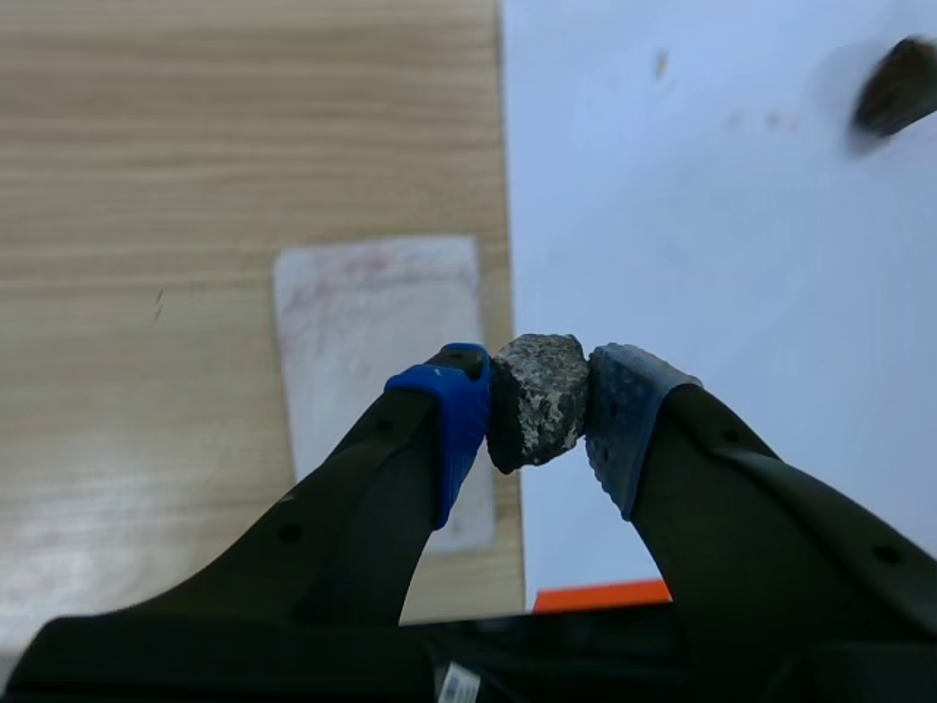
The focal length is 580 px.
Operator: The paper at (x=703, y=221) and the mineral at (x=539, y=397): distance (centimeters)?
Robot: 10.0 cm or so.
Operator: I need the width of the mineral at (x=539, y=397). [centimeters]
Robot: Maybe 2.3 cm.
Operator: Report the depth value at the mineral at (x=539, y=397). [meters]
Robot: The mineral at (x=539, y=397) sits about 0.133 m away.
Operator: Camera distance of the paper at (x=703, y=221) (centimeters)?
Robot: I'd say 19.0 cm.
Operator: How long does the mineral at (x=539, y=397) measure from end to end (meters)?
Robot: Roughly 0.033 m at its longest.
